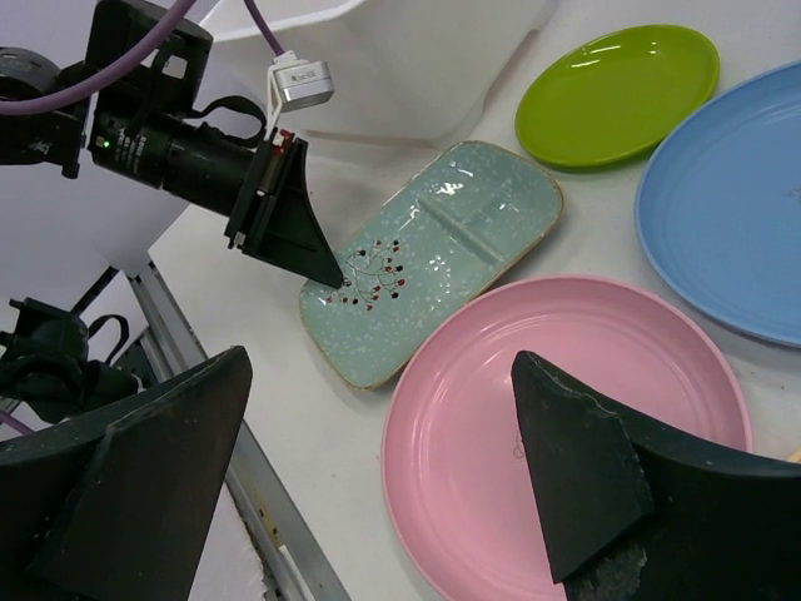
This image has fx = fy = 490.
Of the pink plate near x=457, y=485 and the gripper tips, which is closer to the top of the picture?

The gripper tips are closer to the top edge than the pink plate near x=457, y=485.

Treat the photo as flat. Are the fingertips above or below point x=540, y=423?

In the photo, the fingertips are above point x=540, y=423.

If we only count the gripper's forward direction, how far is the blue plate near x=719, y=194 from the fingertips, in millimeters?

Something like 168 millimeters.

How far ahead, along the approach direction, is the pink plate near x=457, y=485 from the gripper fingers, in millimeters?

Close to 23 millimeters.

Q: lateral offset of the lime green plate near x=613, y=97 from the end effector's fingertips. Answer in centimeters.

It's 17.7 centimeters right.

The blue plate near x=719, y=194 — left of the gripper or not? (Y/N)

N

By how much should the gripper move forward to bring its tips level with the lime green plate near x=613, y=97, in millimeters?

About 300 millimeters.

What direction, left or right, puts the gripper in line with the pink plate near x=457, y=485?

Right, no doubt.

